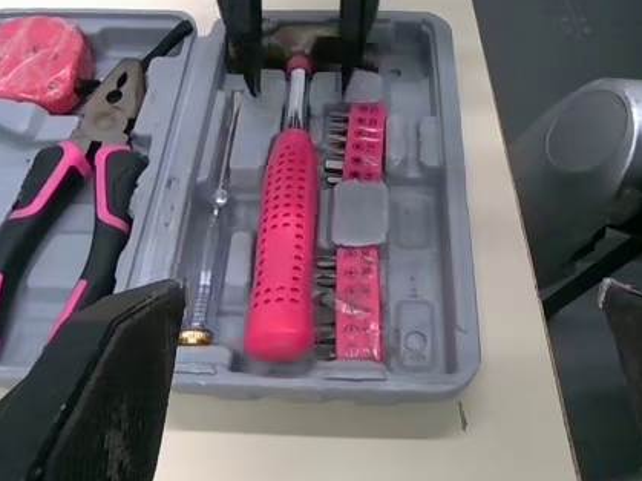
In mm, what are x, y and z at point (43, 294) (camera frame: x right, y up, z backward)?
(-105, -21, -232)

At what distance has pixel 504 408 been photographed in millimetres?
209

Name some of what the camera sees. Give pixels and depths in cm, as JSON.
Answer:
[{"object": "pink bit strip", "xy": [359, 285], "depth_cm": 22.3}]

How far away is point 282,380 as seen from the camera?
0.659 feet

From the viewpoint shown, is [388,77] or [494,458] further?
[388,77]

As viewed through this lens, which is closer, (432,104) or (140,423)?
(140,423)

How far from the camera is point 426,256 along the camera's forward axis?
0.778 ft

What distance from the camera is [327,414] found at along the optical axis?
21.0 centimetres

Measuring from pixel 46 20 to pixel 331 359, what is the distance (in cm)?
22.6

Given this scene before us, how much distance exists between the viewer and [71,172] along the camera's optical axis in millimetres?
257

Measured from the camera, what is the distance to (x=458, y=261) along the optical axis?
227 millimetres

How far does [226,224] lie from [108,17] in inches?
5.66

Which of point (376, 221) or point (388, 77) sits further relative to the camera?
point (388, 77)

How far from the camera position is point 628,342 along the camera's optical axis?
91mm

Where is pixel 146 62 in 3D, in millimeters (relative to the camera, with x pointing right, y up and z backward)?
(-86, 88, -300)

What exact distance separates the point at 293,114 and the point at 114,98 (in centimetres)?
8.8

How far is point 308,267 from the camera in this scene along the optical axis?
0.742 feet

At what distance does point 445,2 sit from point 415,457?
0.25m
